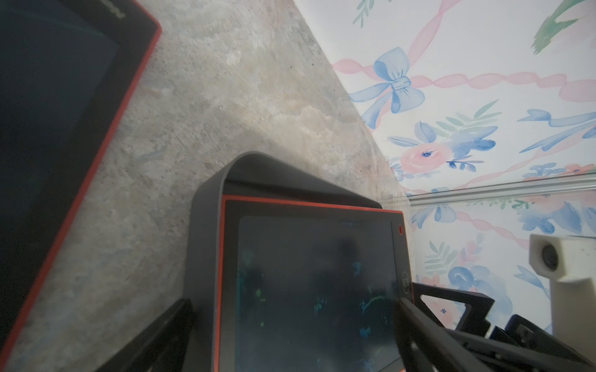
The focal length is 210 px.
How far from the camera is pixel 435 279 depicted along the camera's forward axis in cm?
66.0

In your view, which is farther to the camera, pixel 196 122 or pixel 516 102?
pixel 516 102

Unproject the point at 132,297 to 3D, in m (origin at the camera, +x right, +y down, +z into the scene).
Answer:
(-0.075, 0.047, 0.097)

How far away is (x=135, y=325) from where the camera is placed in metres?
0.10

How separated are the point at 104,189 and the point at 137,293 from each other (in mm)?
48

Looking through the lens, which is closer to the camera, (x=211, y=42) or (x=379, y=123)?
(x=211, y=42)

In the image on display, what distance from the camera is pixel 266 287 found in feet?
0.48

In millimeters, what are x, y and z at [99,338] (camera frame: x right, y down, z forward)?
(-81, 58, 86)

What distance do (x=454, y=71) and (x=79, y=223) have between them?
49.1 centimetres

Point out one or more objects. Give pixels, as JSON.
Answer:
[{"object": "tablet", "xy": [315, 282]}]

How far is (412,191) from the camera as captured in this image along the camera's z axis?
726mm

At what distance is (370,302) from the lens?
22.0 centimetres

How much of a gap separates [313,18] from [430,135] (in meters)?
0.37

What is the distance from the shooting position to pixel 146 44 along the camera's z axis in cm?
11.4

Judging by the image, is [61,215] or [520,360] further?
[520,360]

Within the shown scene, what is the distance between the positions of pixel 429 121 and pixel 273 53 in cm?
40.2

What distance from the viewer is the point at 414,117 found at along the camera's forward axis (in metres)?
0.45

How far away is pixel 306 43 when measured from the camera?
0.878 feet
